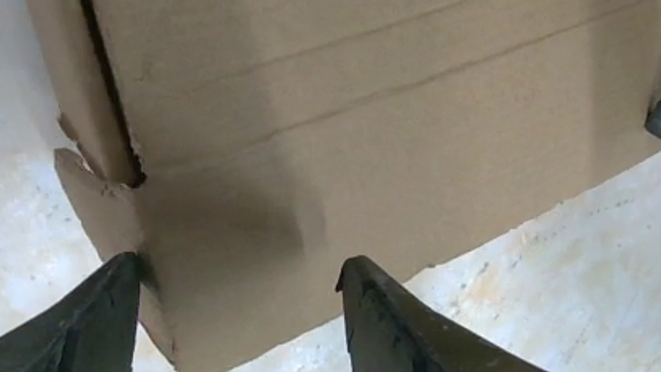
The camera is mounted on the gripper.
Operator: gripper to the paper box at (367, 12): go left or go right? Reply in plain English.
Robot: Right for the paper box at (367, 12).
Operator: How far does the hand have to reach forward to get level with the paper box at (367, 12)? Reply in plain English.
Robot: 1.8 inches in the pointing direction.
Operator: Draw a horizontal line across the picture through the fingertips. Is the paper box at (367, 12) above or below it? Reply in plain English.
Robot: In the picture, the paper box at (367, 12) is above the fingertips.
